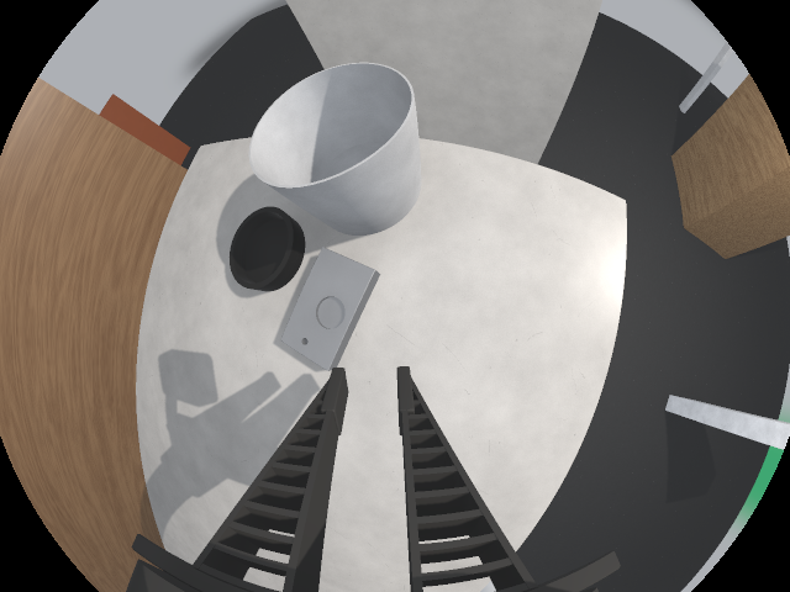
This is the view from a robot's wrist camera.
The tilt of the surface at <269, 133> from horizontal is 87 degrees.
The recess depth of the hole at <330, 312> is 3mm.
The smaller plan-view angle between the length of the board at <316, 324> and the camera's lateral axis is 64 degrees.
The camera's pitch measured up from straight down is 13 degrees.
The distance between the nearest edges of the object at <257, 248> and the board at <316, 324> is 19mm.
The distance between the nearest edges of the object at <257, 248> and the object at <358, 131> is 17mm.
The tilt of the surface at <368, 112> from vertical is 4 degrees.
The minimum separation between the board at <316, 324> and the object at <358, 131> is 16mm.
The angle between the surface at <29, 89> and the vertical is 0 degrees.
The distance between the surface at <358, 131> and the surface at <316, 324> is 159mm.
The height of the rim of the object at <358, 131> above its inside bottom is 81mm.
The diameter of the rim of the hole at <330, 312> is 22mm.
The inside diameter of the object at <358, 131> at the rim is 98mm.
